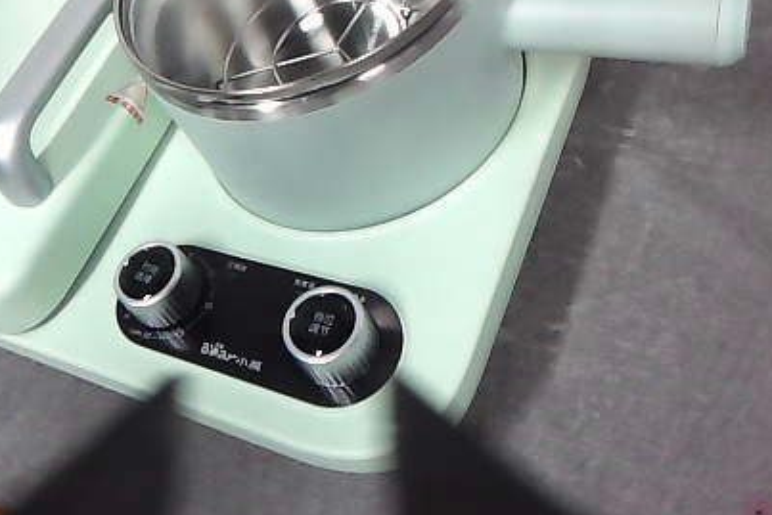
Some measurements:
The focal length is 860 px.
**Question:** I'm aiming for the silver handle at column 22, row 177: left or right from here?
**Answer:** left

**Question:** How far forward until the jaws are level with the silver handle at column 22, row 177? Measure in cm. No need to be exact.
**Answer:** 25

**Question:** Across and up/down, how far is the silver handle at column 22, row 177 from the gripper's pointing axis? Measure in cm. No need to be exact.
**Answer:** 11 left; 6 down

